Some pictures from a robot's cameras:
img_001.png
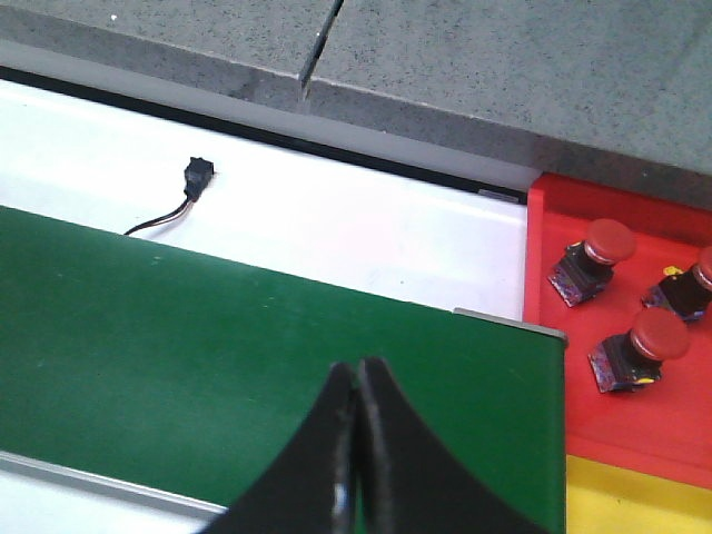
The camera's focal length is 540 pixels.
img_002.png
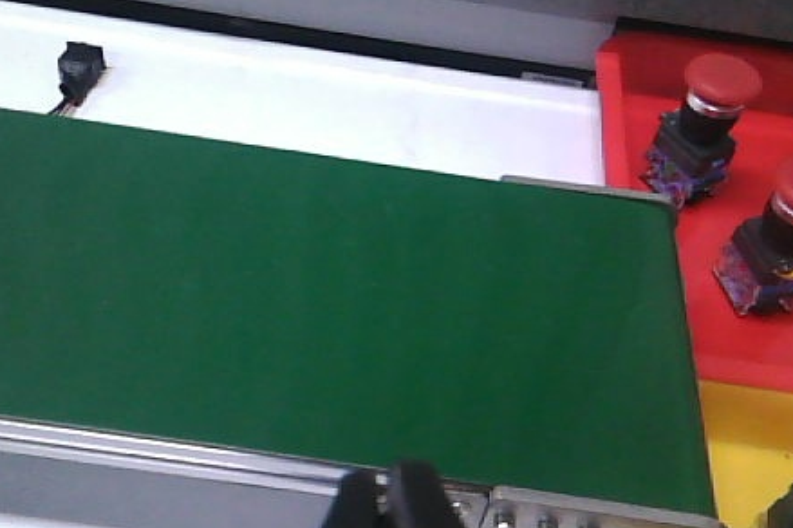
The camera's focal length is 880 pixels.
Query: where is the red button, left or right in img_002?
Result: Right
